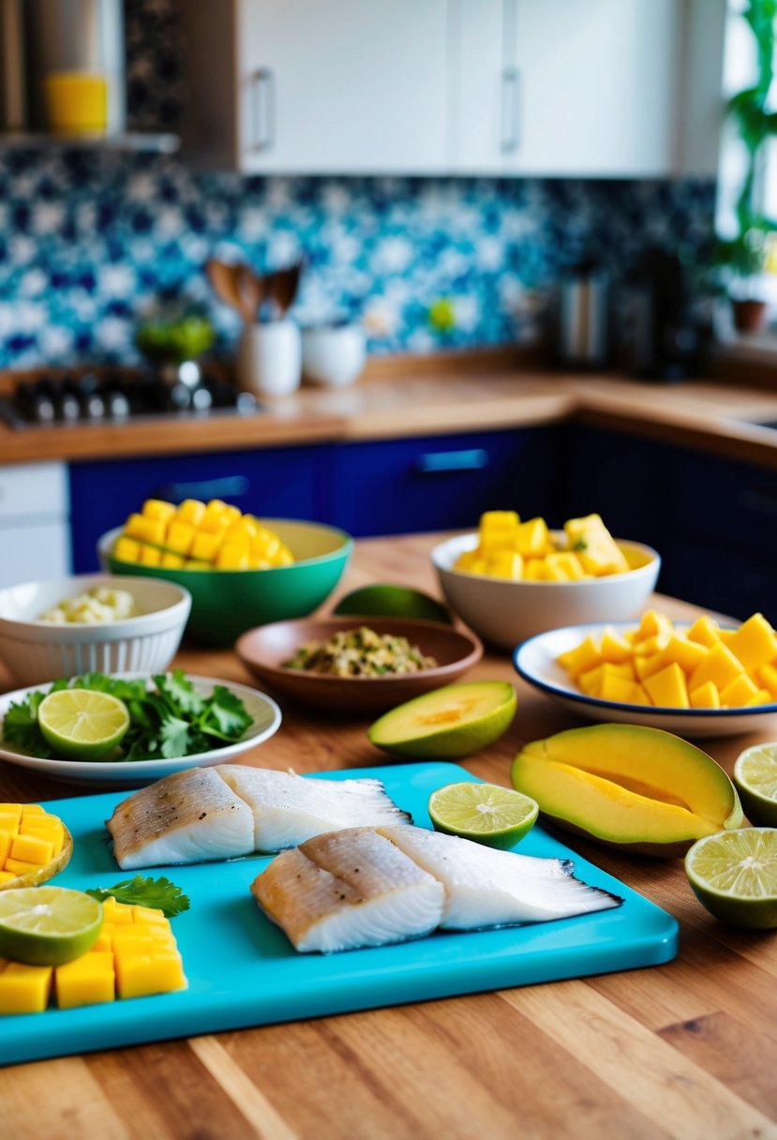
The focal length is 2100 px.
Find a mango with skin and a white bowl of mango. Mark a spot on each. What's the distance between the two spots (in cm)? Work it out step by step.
Mango with skin: pixel (629, 787), depth ≈ 113.7 cm
White bowl of mango: pixel (543, 575), depth ≈ 138.8 cm
Difference in the image plane ≈ 11.8 cm
Depth difference = 138.8 - 113.7 = 25.1 cm
Distance = sqrt(difference in the image plane^2 + depth difference^2) = sqrt(11.8^2 + 25.1^2) = 27.7 cm
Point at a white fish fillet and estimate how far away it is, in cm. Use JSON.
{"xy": [405, 902], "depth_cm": 101.3}
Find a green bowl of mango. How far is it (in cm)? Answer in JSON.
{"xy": [252, 586], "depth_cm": 140.0}
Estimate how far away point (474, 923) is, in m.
1.031
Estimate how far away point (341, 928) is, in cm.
101.0
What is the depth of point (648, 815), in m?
1.101
